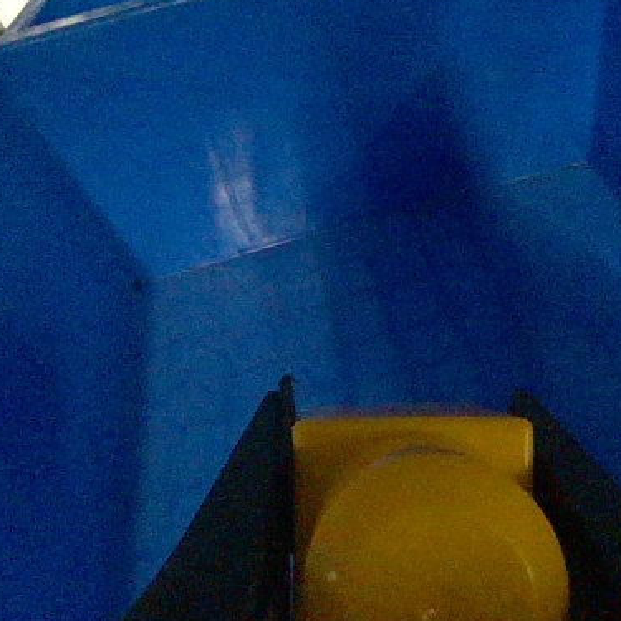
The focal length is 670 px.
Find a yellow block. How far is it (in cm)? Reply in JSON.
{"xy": [429, 553], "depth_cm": 6.8}
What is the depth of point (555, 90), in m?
0.392
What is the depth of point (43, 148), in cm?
36.6
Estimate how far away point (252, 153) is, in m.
0.396
